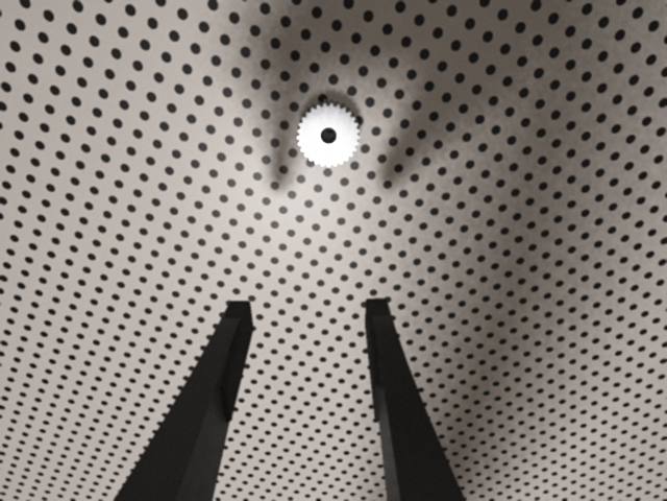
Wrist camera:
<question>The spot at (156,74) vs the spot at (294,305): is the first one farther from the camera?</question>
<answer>No.</answer>
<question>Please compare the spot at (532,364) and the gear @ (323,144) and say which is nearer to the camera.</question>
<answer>Of the spot at (532,364) and the gear @ (323,144), the camera is closer to the gear @ (323,144).</answer>
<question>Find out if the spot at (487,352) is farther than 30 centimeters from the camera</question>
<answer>No.</answer>
